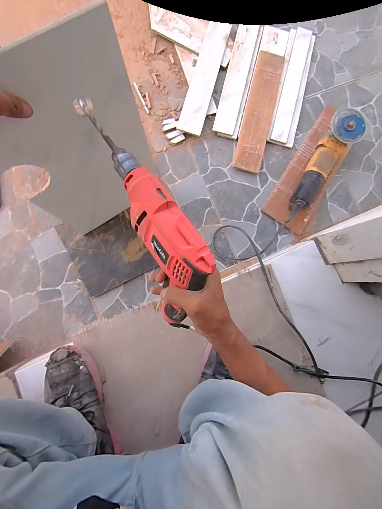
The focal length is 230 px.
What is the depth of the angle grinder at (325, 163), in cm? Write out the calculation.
Edges: (354, 109), (285, 225)
Physical span: about 37.2 cm
Span in the image = sqrt((354 - 285)^2 + (225 - 109)^2) = 135 px
Distance from the camera = focal length * physical span / span in the image = 230 * 37.2 / 135 = 63.4 cm
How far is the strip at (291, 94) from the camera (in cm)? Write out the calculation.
Edges: (307, 29), (279, 144)
Physical span: about 36.8 cm
Span in the image = sqrt((307 - 279)^2 + (144 - 29)^2) = 118 px
Distance from the camera = focal length * physical span / span in the image = 230 * 36.8 / 118 = 71.7 cm
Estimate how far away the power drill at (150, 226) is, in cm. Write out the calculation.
Edges: (89, 100), (186, 328)
Physical span: about 35.8 cm
Span in the image = sqrt((186 - 89)^2 + (328 - 100)^2) = 248 px
Distance from the camera = focal length * physical span / span in the image = 230 * 35.8 / 248 = 33.2 cm
